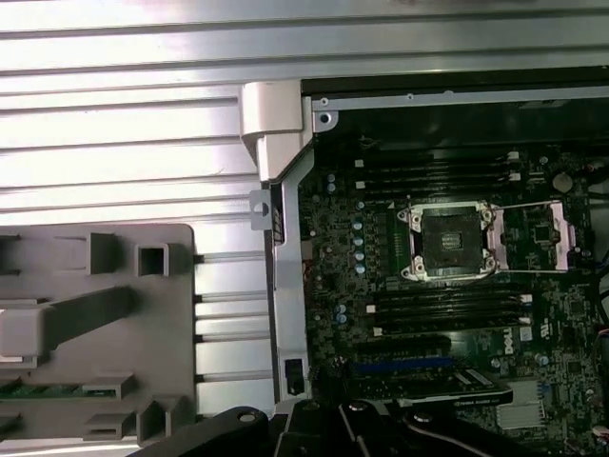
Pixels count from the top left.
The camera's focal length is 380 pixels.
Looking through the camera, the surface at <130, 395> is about 37 centimeters away.
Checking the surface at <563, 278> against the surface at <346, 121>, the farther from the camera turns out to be the surface at <563, 278>.
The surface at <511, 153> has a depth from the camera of 35 centimeters.
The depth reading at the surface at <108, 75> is 38 centimeters.
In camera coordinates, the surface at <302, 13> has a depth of 38 centimeters.
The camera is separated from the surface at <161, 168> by 38 centimeters.
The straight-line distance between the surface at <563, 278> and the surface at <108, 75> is 50 centimeters.
